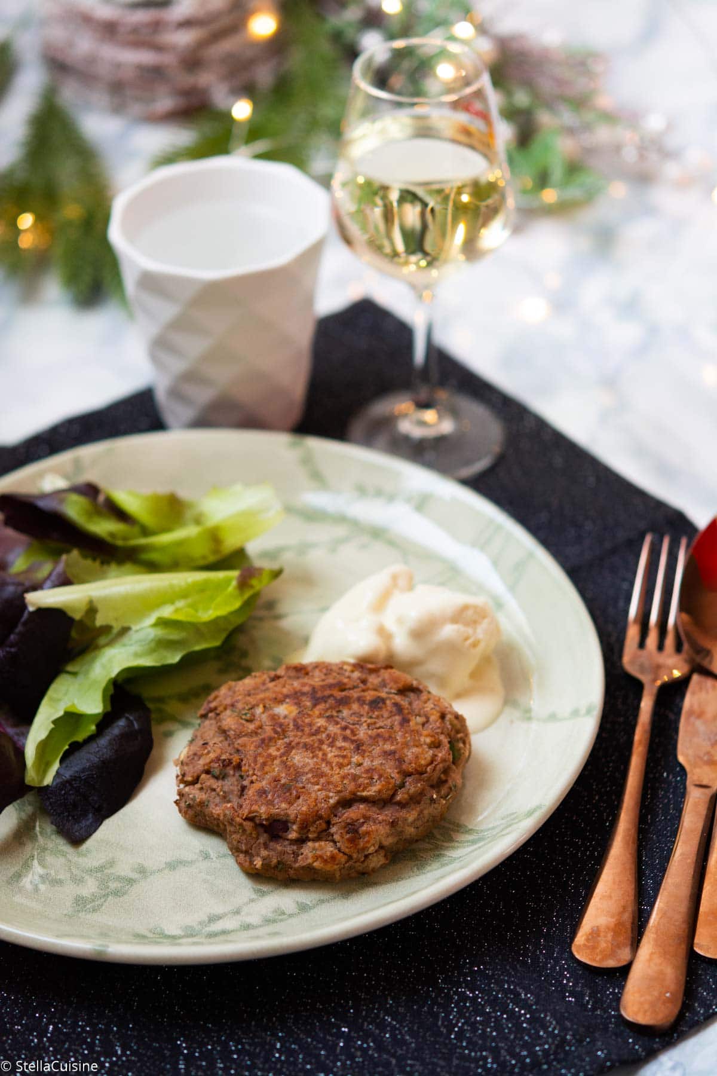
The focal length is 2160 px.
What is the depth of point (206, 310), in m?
0.881
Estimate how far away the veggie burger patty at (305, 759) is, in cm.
72.7
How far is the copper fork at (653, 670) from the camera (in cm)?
73.9
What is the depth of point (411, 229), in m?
0.838
